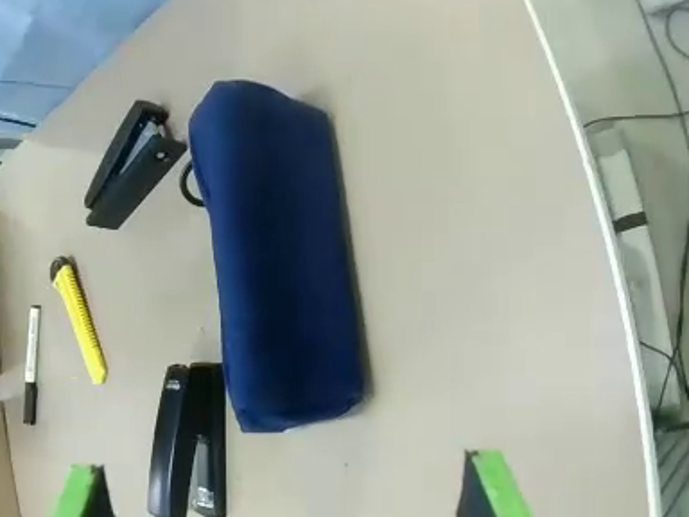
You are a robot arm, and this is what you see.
The segment joining the stapler seen at 144,151 and the navy blue fabric pouch seen at 262,148 has a length of 17.9 cm.
The estimate for the length of the navy blue fabric pouch is 20.2 cm.
